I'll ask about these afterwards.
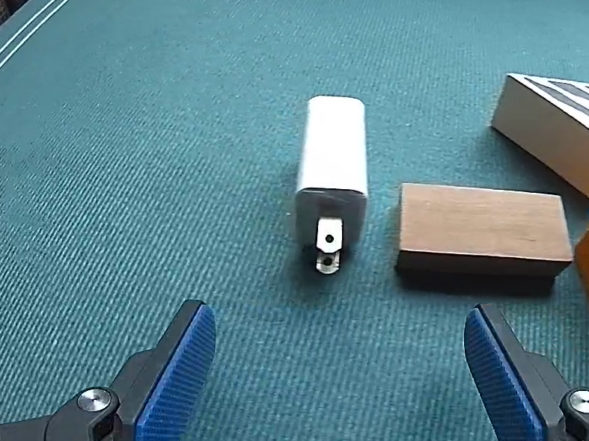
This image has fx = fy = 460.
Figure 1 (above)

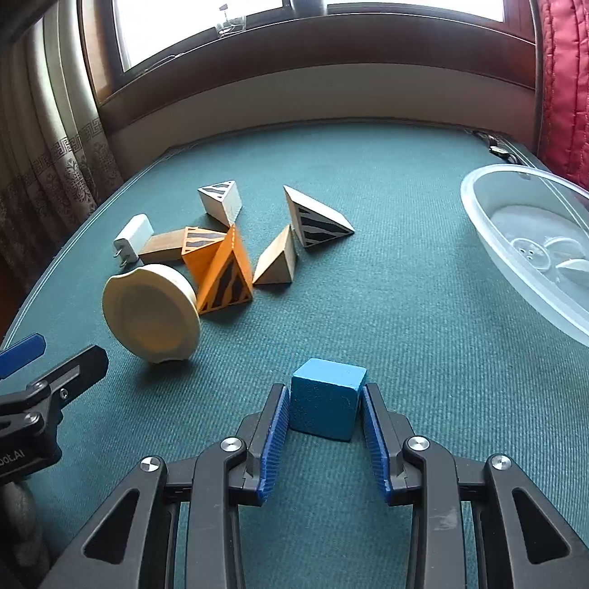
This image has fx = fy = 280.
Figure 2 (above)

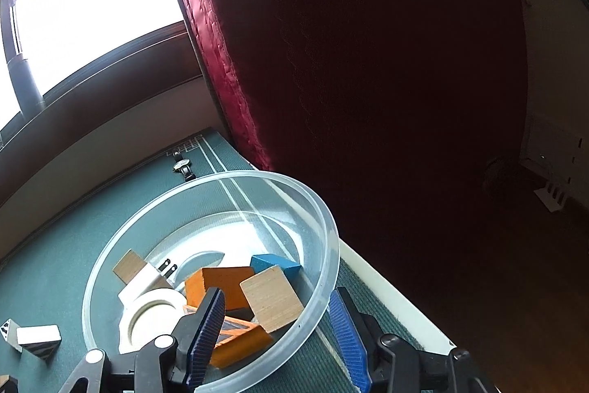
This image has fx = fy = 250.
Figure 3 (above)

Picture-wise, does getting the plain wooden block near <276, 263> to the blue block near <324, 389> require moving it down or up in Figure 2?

down

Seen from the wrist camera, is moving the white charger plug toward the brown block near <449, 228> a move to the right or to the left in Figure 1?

right

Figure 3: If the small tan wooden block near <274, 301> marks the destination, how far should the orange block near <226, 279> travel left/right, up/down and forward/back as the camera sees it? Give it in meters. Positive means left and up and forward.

-0.033, -0.012, -0.010

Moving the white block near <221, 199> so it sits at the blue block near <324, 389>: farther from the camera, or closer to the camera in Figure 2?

closer

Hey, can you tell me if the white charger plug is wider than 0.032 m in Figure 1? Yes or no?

no

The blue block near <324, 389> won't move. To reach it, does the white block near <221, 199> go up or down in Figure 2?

down

